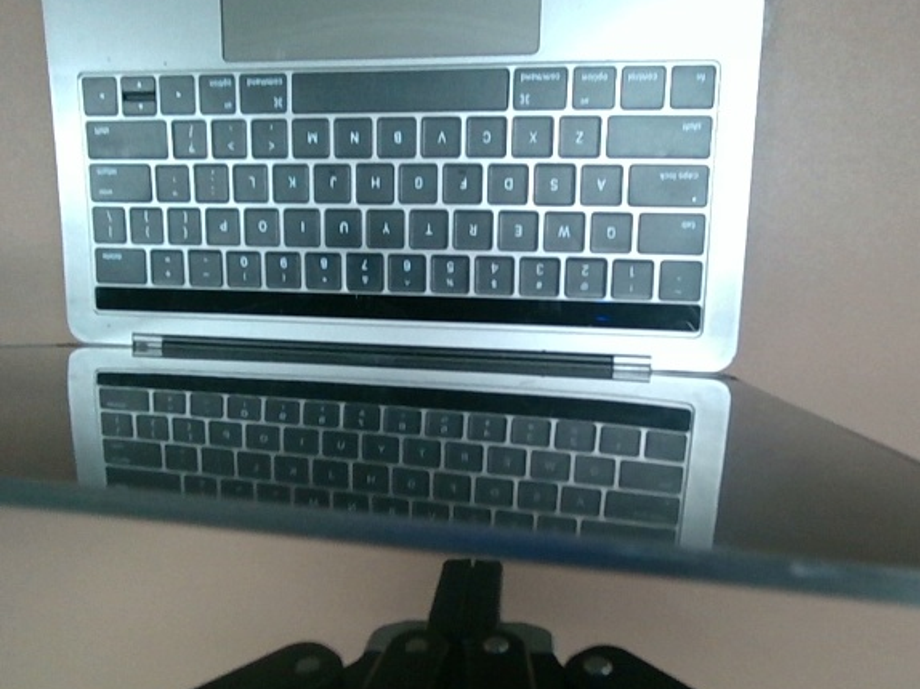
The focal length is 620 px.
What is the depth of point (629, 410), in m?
0.22
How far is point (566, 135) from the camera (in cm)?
24.5
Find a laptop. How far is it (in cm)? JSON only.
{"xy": [497, 173], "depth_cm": 25.2}
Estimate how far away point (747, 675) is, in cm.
27.4
